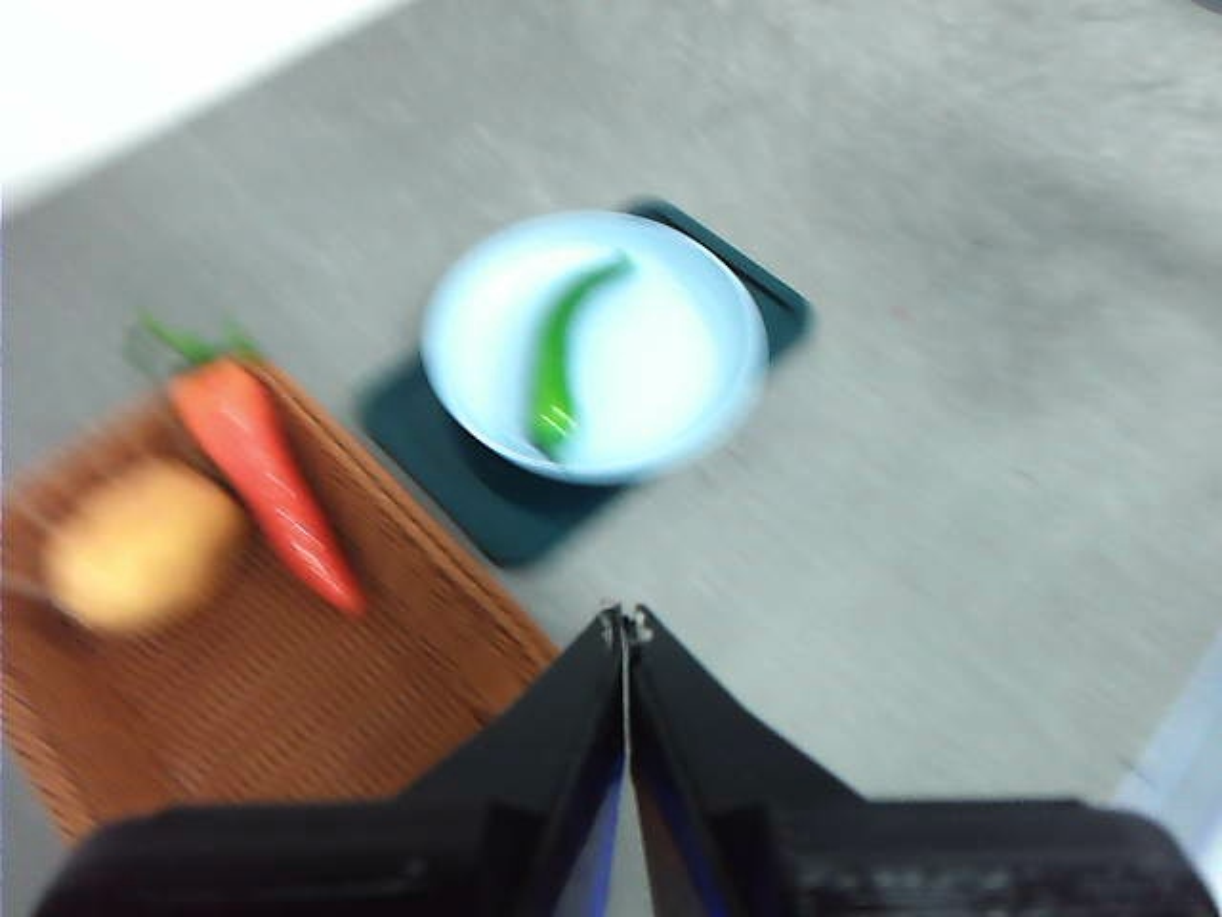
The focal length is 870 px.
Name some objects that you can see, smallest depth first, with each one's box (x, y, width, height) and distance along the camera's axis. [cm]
yellow potato: [42, 458, 204, 176], 41.7 cm
brown tray: [2, 367, 554, 474], 43.1 cm
red chili pepper: [170, 355, 195, 260], 44.8 cm
dark green tray: [361, 201, 452, 364], 49.2 cm
green chili pepper: [529, 252, 103, 208], 50.2 cm
light blue plate: [422, 212, 346, 271], 55.0 cm

